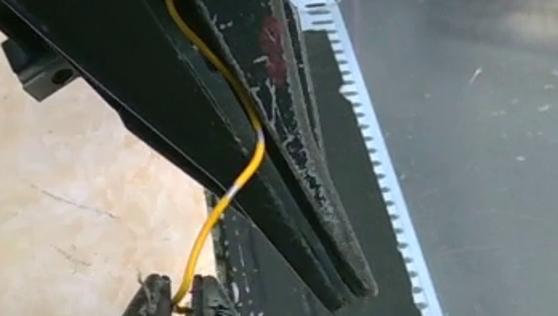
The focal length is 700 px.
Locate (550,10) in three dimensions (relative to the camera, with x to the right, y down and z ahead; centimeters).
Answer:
(22.2, -12.1, 62.0)

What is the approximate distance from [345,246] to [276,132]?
0.096 feet

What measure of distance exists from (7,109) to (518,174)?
14.84 inches

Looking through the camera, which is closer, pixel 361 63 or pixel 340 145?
pixel 340 145

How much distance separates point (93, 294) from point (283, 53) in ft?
1.125

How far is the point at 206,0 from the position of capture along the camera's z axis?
11.9cm

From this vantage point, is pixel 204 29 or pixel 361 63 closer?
pixel 204 29

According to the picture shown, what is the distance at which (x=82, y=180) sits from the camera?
47.8cm

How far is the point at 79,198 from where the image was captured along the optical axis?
470 millimetres

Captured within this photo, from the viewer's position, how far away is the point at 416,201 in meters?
0.496

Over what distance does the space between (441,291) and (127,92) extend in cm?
37.3

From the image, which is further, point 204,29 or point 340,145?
point 340,145

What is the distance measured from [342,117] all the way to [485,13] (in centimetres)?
17.2

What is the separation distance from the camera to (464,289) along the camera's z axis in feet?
1.516

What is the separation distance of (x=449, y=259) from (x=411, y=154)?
85 mm

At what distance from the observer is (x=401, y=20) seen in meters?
0.597

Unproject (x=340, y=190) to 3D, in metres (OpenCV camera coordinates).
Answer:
(0.041, 0.023, 0.492)

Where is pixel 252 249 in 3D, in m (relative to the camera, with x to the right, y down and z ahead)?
(-0.019, 0.061, 0.463)

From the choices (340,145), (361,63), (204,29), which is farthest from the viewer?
(361,63)

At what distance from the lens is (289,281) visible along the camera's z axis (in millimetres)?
453

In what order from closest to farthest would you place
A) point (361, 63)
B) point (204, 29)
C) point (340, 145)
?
point (204, 29)
point (340, 145)
point (361, 63)

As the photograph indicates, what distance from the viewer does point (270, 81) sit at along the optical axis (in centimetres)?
12.9

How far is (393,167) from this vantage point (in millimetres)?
511
